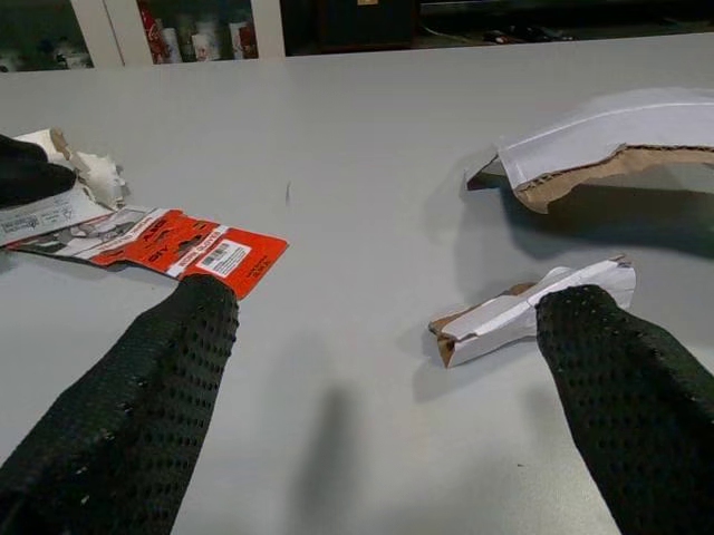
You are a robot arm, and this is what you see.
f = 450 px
Prompt: Locate a small cardboard scrap and estimate the distance from the camera (mm).
Response: (524, 314), 184 mm

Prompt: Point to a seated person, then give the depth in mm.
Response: Seated person not visible

